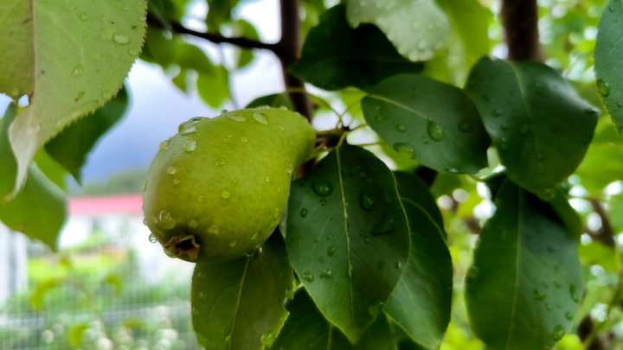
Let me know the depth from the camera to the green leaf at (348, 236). about 0.255 metres
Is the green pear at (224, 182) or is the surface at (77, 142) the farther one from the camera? the surface at (77, 142)
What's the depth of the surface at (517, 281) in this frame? about 0.293 metres
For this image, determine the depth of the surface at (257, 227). about 0.237 metres
